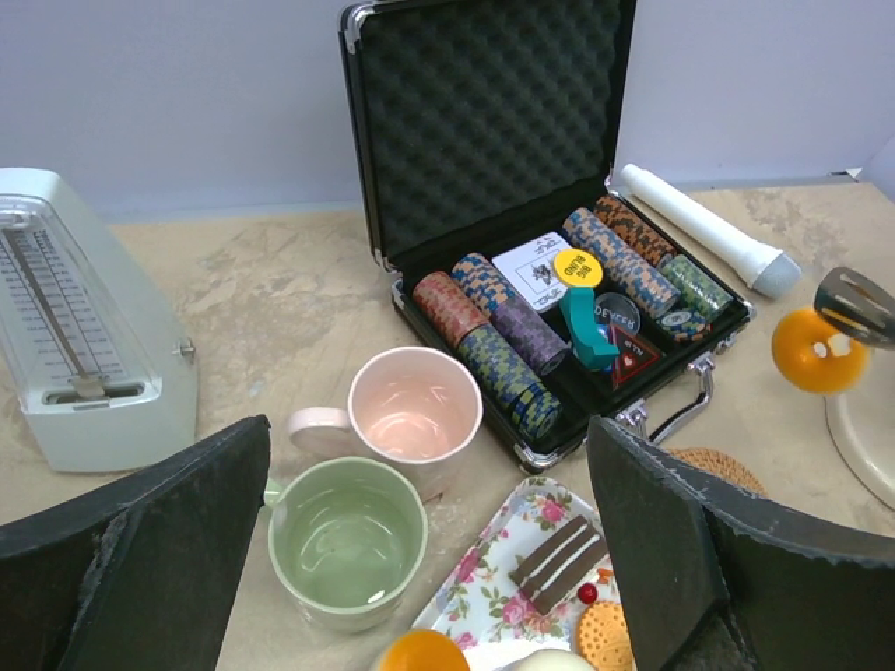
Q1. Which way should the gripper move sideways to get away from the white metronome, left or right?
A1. right

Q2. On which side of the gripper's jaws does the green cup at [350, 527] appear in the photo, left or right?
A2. left

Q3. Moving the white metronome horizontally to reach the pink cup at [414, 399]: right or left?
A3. right

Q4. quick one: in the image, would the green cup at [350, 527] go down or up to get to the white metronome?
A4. up

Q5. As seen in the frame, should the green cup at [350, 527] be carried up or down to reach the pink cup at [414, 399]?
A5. up

